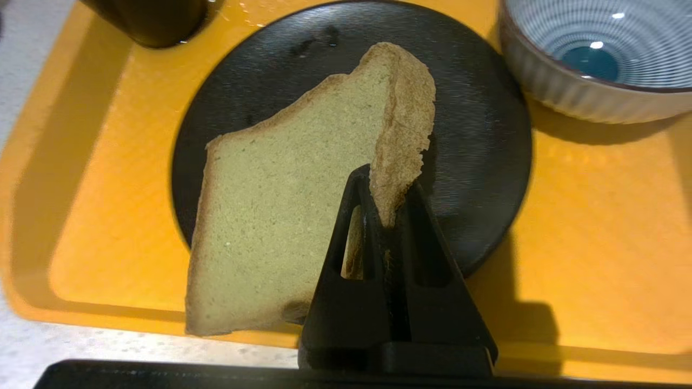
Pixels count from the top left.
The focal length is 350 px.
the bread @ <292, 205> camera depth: 0.15 m
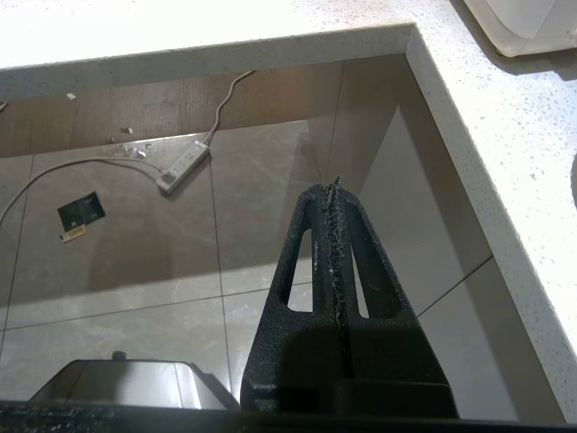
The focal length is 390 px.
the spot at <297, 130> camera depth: 1.41 m
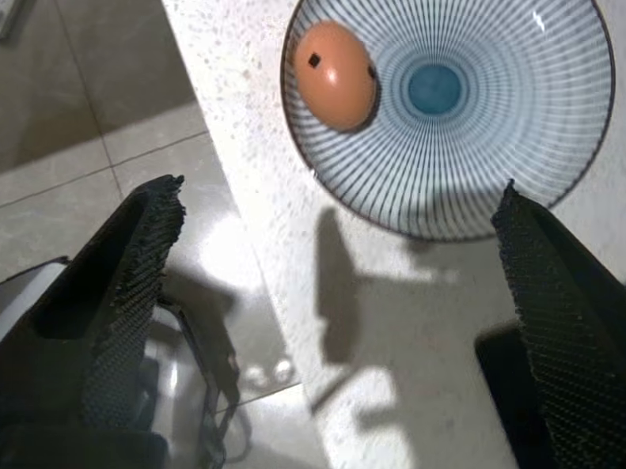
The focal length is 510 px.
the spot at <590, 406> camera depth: 0.08 m
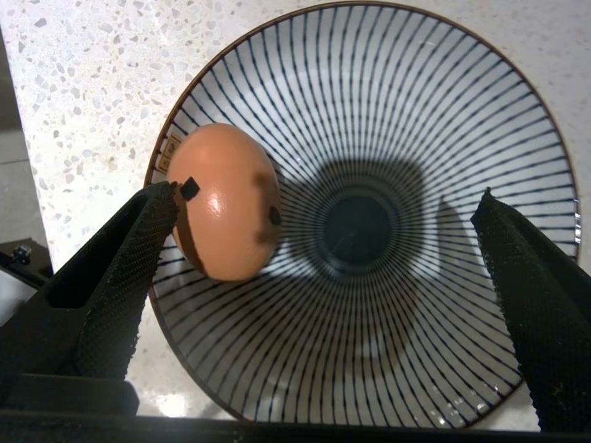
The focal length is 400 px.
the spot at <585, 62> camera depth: 0.21 m
